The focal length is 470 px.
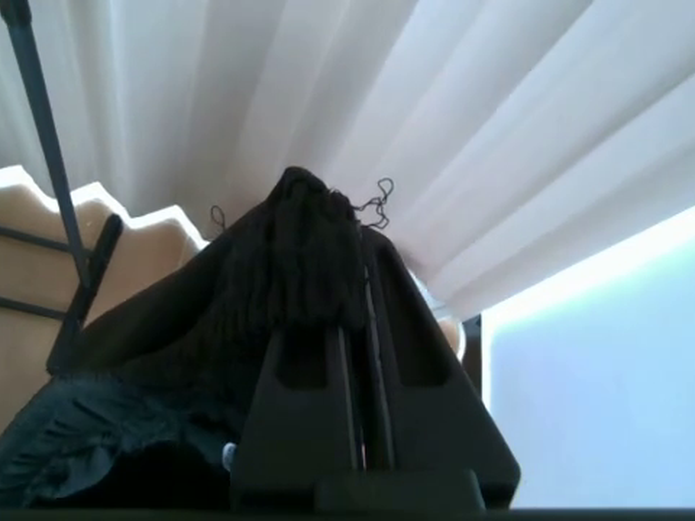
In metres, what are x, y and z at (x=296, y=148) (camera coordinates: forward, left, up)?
(0.870, 0.095, 0.209)

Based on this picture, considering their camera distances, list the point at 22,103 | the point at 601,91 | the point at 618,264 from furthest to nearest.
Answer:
the point at 618,264
the point at 22,103
the point at 601,91

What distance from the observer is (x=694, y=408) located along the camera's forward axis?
2.532 ft

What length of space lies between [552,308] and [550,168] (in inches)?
16.65

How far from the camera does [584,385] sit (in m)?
0.976

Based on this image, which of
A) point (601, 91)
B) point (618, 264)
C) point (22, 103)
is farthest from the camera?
point (618, 264)

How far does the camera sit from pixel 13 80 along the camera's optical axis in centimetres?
75.8

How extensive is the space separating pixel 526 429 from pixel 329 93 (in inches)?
33.51

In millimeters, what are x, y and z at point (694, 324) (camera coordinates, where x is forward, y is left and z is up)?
(809, -569, -106)

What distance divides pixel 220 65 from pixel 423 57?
32.3cm

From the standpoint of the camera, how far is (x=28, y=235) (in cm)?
104.7

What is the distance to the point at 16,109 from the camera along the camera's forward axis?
2.675ft

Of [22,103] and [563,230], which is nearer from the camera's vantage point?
[22,103]

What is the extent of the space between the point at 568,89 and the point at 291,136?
0.443 m

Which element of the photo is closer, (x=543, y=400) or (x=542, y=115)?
(x=542, y=115)

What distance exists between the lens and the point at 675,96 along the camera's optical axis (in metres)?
0.659

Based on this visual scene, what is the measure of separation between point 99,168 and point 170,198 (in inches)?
7.02

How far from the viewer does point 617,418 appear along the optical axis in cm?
88.7

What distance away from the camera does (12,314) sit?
3.201 feet

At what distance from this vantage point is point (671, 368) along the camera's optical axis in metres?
0.823

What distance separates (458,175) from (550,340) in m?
0.482

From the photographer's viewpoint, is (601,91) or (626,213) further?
(626,213)

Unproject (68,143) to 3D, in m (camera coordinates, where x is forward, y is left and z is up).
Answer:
(0.958, 0.598, 0.251)
